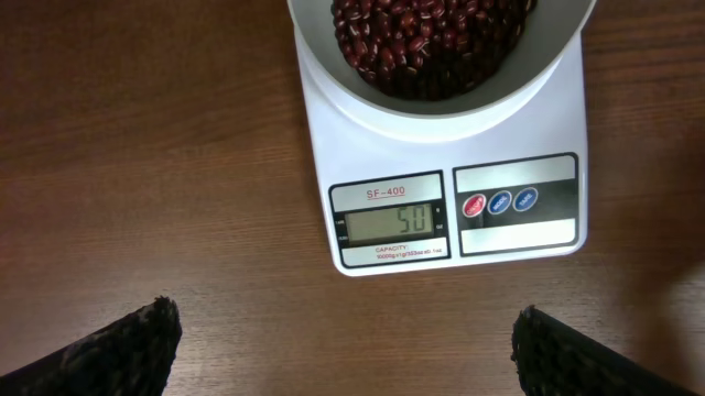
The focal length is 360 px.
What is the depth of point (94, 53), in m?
0.249
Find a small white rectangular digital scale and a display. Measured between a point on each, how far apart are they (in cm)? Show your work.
Small white rectangular digital scale: pixel (470, 201), depth ≈ 21.0 cm
Display: pixel (400, 223), depth ≈ 21.8 cm
Gap in the image plane ≈ 4.3 cm
Depth gap = 21.8 - 21.0 = 0.8 cm
Straight-line distance = √(gap in the image plane² + depth gap²) = √(4.3² + 0.8²) = 4.4 cm
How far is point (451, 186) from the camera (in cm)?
20.9
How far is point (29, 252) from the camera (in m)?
0.279
